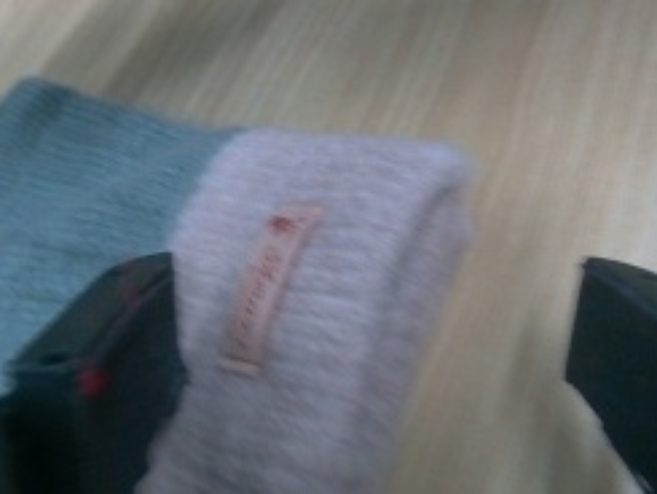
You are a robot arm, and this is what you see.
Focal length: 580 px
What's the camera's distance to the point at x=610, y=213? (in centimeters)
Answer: 12.8 centimeters
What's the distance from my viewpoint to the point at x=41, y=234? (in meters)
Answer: 0.161 meters
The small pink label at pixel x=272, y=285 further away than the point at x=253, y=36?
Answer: no
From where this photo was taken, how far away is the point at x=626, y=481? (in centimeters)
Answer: 10.1 centimeters
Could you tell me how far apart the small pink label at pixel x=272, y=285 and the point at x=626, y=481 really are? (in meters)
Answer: 0.072 meters
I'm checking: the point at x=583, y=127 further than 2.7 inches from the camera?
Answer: yes
